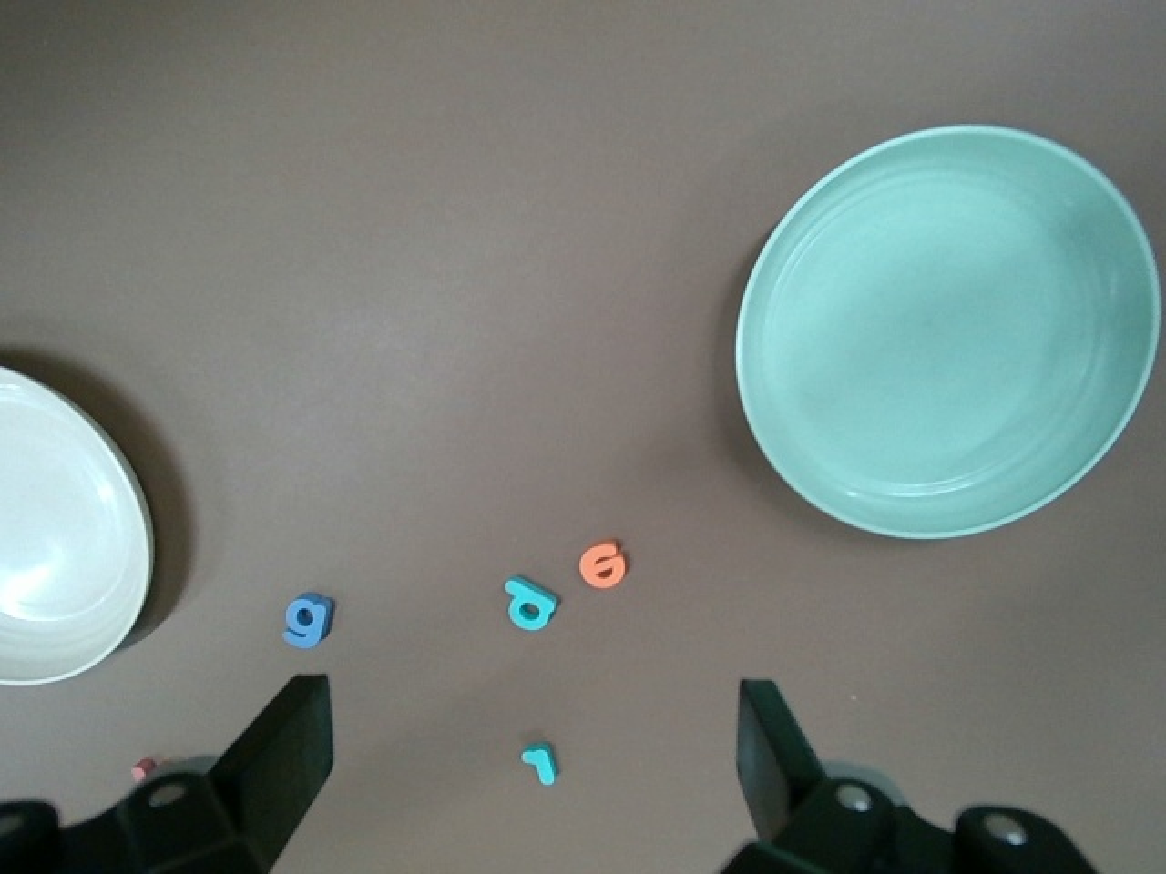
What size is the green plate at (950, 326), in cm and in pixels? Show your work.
Actual span ≈ 19.9 cm
Edge pixels: (792, 486), (1102, 175)
Span in pixels = sqrt((1102 - 792)^2 + (486 - 175)^2) = 439 px
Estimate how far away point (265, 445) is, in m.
0.405
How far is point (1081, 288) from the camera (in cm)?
34.5
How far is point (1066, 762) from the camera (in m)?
0.413
